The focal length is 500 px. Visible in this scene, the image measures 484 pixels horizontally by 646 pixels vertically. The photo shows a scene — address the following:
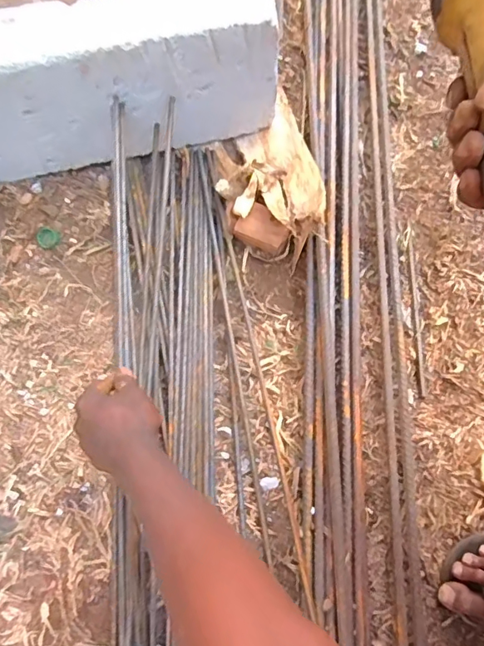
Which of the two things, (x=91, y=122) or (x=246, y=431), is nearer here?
(x=246, y=431)

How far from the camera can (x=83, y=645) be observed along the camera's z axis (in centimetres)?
59.9

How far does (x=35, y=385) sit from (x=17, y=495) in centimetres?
15.8

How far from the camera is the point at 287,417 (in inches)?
27.26

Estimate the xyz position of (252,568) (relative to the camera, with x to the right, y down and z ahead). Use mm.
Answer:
(7, 171, 330)

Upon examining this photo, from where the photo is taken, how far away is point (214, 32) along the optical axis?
28.61 inches

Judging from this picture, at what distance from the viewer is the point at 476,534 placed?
0.607m

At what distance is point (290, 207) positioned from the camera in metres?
0.772

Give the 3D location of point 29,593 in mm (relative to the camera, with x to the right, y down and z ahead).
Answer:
(-277, 353, 637)

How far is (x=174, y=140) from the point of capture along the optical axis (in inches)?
34.61

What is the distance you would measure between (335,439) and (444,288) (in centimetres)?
31.1

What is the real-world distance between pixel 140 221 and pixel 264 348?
307 mm

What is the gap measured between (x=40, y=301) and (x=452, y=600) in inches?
28.57

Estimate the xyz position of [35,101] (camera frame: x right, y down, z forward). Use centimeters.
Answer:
(-29.0, -31.0, 76.7)

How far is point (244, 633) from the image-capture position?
0.277 meters

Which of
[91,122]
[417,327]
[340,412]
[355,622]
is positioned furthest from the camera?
[91,122]

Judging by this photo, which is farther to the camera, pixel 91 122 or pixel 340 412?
pixel 91 122

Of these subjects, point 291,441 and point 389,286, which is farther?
point 389,286

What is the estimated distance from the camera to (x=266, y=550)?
61.9 cm

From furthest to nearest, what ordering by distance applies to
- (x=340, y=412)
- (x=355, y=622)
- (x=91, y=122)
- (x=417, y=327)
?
(x=91, y=122) → (x=417, y=327) → (x=340, y=412) → (x=355, y=622)

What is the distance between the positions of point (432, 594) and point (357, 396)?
27.3 centimetres

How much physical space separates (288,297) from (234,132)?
321mm

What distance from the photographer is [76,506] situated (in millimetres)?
678
